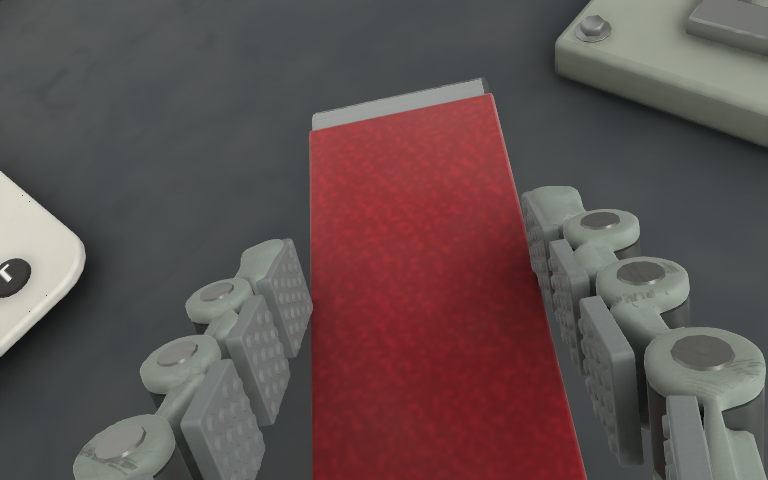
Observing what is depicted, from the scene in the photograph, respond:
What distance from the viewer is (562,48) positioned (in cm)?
26.8

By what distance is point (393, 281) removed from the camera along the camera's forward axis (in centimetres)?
17.0

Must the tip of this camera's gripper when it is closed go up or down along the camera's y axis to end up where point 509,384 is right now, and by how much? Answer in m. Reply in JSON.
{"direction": "down", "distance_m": 0.023}

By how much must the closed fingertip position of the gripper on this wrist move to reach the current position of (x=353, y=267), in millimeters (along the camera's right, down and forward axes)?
(-15, -3, 26)

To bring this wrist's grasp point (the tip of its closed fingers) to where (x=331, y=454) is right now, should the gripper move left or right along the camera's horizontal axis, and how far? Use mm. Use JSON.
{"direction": "left", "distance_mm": 19}

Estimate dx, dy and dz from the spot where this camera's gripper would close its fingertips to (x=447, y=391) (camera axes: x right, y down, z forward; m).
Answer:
(0.008, 0.025, 0.001)

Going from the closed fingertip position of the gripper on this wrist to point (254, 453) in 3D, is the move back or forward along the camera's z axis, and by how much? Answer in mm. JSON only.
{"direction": "back", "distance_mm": 31}

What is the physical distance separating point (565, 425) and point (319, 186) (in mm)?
99

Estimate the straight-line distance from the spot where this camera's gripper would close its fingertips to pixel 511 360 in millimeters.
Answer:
30

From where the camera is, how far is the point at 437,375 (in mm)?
153

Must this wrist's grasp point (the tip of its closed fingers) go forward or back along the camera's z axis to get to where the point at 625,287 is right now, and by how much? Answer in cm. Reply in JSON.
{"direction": "back", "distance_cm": 4.4}

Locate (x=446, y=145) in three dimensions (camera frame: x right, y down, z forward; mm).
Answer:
(19, -29, 192)

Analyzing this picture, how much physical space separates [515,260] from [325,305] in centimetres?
5.2

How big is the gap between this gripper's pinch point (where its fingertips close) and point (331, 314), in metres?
0.030

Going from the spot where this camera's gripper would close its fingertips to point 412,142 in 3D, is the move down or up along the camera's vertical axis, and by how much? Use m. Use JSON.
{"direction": "up", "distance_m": 0.041}

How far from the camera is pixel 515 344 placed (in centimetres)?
15.3

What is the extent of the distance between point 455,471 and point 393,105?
118 millimetres

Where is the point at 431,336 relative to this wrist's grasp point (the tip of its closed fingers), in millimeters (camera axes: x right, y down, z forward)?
(5, 14, 10)

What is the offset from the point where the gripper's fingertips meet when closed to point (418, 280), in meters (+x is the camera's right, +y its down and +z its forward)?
(0.003, 0.000, 0.019)

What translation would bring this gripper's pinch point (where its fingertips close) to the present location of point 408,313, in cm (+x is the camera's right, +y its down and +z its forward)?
(0.0, 0.8, 1.5)
